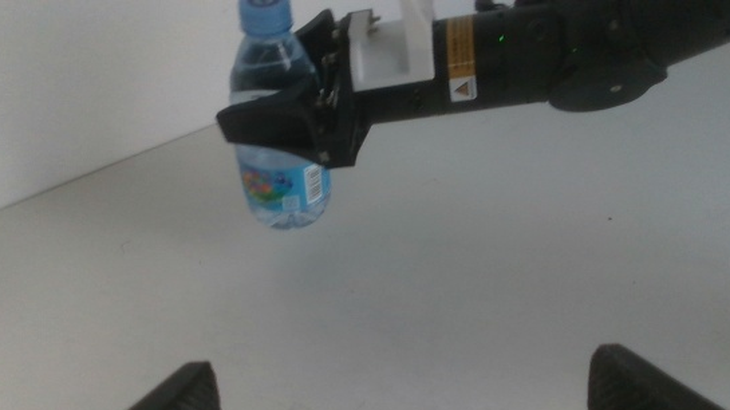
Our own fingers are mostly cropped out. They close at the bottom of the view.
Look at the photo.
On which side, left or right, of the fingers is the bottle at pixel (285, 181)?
Left.
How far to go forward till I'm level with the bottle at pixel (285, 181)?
11.1 in.
